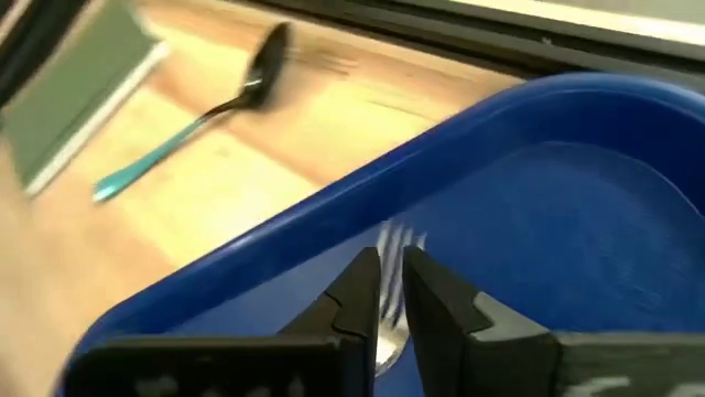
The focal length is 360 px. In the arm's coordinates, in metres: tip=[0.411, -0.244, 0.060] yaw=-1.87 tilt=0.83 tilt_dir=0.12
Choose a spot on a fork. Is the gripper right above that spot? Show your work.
Fork: pixel (398, 237)
Going straight down, the gripper lands at: (437, 285)
Offset right in the image: about -0.017 m
Offset up in the image: about 0.023 m
Image right, in the arm's axes = (cos(yaw), sin(yaw)) = (cos(-1.87), sin(-1.87)) = (-0.295, -0.956)
Image up, in the arm's axes = (-sin(yaw), cos(yaw)) = (0.956, -0.295)
Move = offset right * image right + offset up * image up = -0.017 * (-0.295, -0.956) + 0.023 * (0.956, -0.295) = (0.027, 0.009) m
Target = tip + move = (0.411, -0.244) + (0.027, 0.009) = (0.438, -0.235) m
Distance to move = sqrt(0.027^2 + 0.009^2) = 0.028 m
Lined up (within 0.02 m)? 0.028 >= 0.02, so no
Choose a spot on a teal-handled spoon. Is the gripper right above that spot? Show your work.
Teal-handled spoon: pixel (268, 61)
Going straight down, the gripper lands at: (437, 285)
Offset right in the image: about -0.090 m
Offset up in the image: about 0.140 m
Image right, in the arm's axes = (cos(yaw), sin(yaw)) = (cos(-1.87), sin(-1.87)) = (-0.295, -0.956)
Image up, in the arm's axes = (-sin(yaw), cos(yaw)) = (0.956, -0.295)
Move = offset right * image right + offset up * image up = -0.090 * (-0.295, -0.956) + 0.140 * (0.956, -0.295) = (0.160, 0.045) m
Target = tip + move = (0.411, -0.244) + (0.160, 0.045) = (0.571, -0.199) m
Distance to move = sqrt(0.160^2 + 0.045^2) = 0.166 m
Lined up (within 0.02 m)? 0.166 >= 0.02, so no
